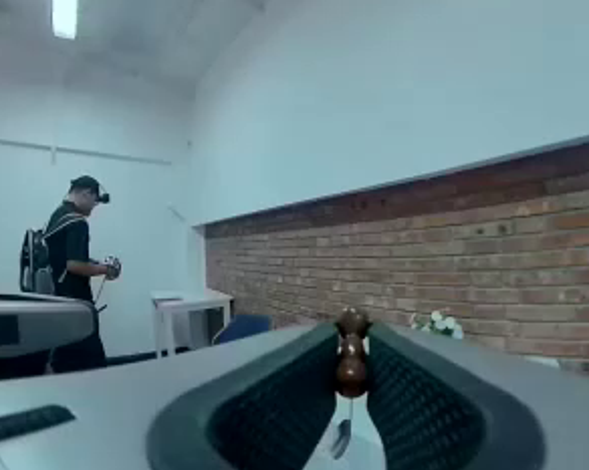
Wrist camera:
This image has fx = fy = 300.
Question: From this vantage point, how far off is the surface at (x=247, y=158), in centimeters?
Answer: I'd estimate 214.4 cm.

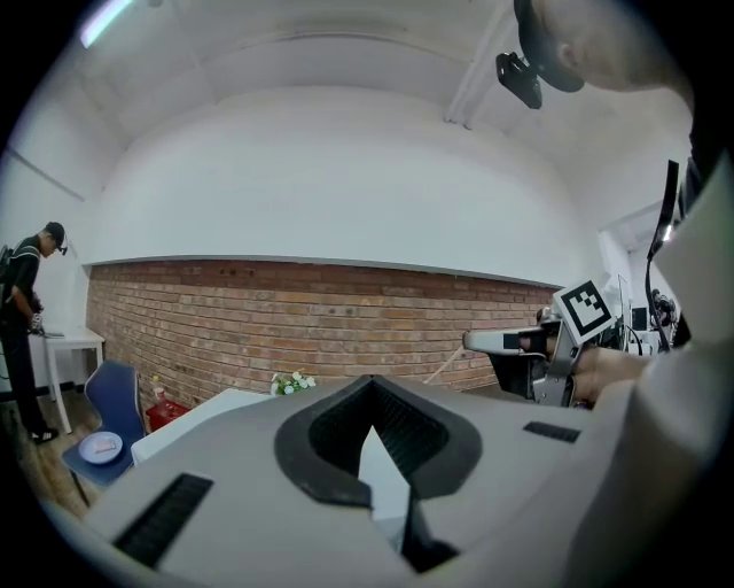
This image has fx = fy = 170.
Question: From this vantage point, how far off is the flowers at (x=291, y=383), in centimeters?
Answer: I'd estimate 61.3 cm.

